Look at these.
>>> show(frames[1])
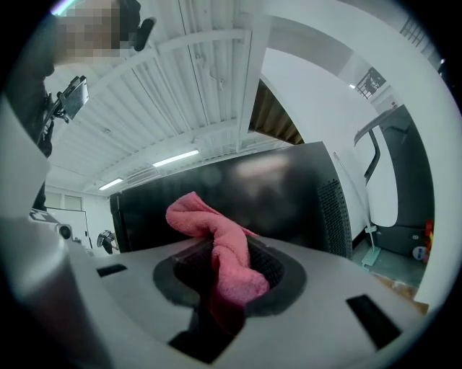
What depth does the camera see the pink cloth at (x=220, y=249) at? 0.08 m
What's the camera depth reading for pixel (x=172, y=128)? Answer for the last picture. 2.02 m
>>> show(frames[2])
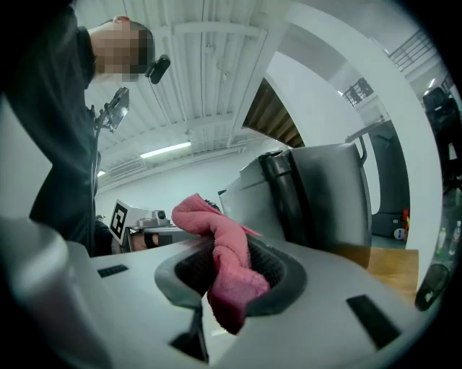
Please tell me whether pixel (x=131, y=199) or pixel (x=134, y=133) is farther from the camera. Pixel (x=131, y=199)
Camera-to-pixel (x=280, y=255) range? 0.06 m
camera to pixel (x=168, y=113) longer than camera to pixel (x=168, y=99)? Yes
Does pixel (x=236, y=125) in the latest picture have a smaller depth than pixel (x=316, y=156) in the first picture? No
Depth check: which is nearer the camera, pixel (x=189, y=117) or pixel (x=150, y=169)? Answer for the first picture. Pixel (x=189, y=117)
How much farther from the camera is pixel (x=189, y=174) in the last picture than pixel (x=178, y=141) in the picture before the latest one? 1.25 m
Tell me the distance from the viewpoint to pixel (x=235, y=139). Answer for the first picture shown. 3.12 m
